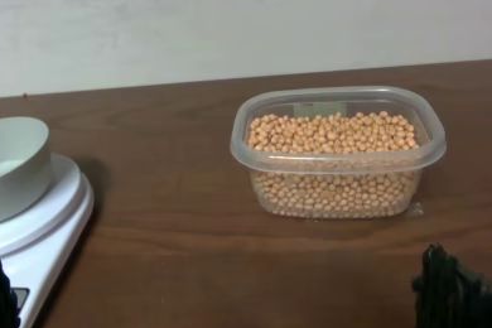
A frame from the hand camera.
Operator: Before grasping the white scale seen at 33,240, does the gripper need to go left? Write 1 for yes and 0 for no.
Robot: 1
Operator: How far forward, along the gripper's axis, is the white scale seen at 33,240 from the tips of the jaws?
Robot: 19.3 cm
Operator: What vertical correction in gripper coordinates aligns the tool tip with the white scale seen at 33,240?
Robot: down: 12.5 cm
